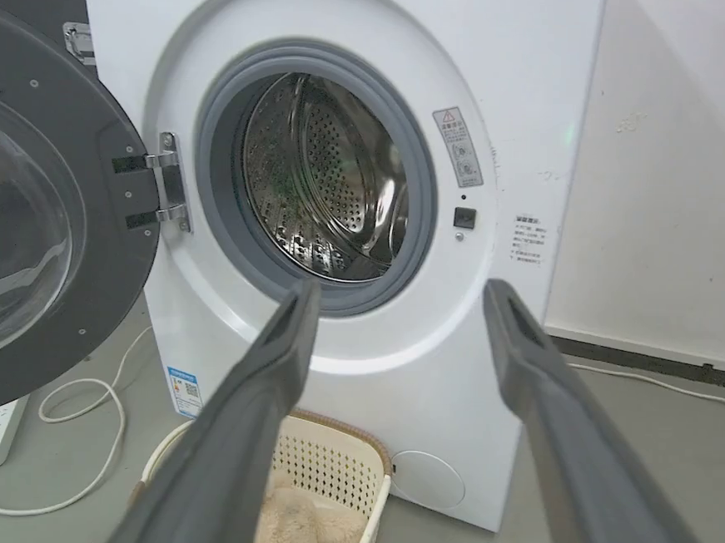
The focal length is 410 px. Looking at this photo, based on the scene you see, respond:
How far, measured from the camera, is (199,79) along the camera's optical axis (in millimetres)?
512

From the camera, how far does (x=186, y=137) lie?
21.85 inches

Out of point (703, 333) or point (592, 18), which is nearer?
point (592, 18)

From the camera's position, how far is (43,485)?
69.4 centimetres

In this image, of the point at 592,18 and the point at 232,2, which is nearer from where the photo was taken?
the point at 592,18

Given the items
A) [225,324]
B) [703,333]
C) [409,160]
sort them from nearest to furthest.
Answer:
[409,160] → [225,324] → [703,333]

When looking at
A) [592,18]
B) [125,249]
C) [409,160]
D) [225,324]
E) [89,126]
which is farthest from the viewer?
[225,324]

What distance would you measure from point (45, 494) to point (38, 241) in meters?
0.473

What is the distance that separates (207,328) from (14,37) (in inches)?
16.58

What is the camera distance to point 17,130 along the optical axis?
1.409 ft

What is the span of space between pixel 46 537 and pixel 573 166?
86.1 cm

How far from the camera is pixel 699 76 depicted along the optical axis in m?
0.670

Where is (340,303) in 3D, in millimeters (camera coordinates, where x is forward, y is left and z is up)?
(551, 31, -43)

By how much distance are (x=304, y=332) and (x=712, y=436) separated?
0.995m

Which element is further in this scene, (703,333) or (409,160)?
(703,333)

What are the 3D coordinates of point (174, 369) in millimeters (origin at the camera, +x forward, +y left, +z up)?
(741, 333, -173)

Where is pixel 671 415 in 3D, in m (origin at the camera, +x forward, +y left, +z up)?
(0.791, -0.637, -0.299)

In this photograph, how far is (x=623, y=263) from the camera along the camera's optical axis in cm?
84.5

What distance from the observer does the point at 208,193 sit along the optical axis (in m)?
0.575

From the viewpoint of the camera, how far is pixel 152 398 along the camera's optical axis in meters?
0.881

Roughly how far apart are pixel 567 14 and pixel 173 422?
34.96 inches

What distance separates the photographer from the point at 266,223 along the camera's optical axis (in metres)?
0.692

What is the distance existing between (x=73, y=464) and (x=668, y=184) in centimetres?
122.2
